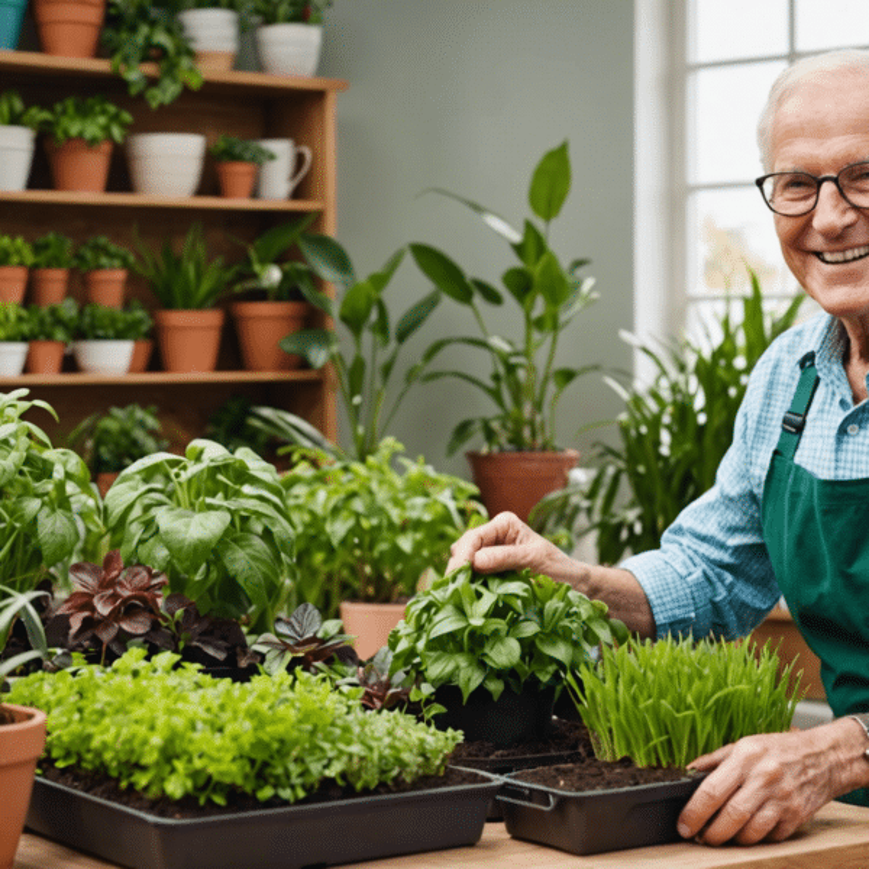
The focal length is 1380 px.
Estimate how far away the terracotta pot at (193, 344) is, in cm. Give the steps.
Endpoints: (155, 319), (224, 319)
Real span: about 22.9 cm
Span in the image = 224 - 155 = 69 px
Depth = focal length * real span / span in the image = 1380 * 22.9 / 69 = 458.0 cm
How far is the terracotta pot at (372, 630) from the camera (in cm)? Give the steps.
Endpoints: (340, 615), (404, 615)
Real span: about 11.5 cm
Span in the image = 404 - 340 = 64 px
Depth = focal length * real span / span in the image = 1380 * 11.5 / 64 = 248.0 cm
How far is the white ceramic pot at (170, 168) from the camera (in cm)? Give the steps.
Endpoints: (126, 152), (205, 152)
Real span: about 25.9 cm
Span in the image = 205 - 126 = 79 px
Depth = focal length * real span / span in the image = 1380 * 25.9 / 79 = 452.4 cm
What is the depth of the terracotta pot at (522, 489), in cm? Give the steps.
Endpoints: (466, 457), (579, 454)
Real span: about 39.1 cm
Span in the image = sqrt((579 - 466)^2 + (457 - 454)^2) = 113 px
Depth = focal length * real span / span in the image = 1380 * 39.1 / 113 = 477.5 cm
